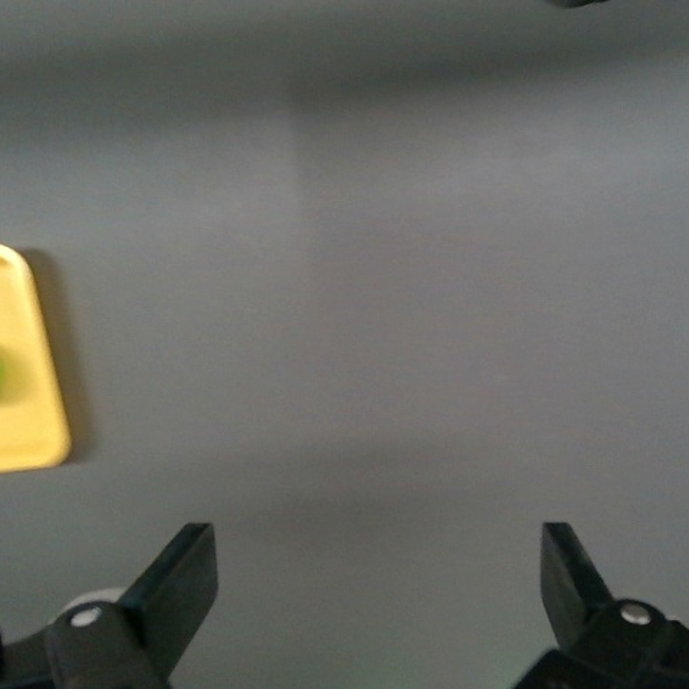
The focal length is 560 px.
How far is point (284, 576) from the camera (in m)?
0.69
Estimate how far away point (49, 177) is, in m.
0.64
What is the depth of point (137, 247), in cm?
64.1
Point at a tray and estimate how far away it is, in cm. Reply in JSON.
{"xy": [27, 359], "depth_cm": 67.0}
